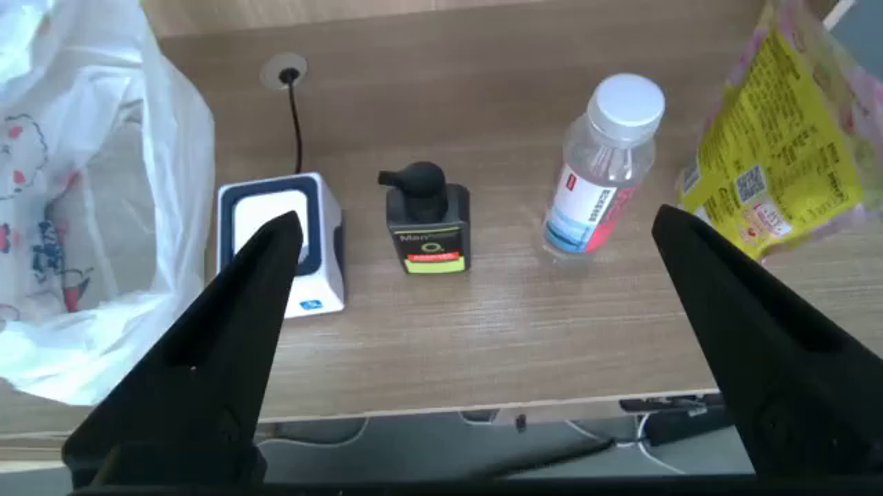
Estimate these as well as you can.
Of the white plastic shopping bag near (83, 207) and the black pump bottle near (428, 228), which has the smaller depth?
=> The black pump bottle, I think.
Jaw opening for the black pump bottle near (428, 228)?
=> Around 6.3cm across.
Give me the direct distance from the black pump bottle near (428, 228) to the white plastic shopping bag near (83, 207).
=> I'd say 40.1cm.
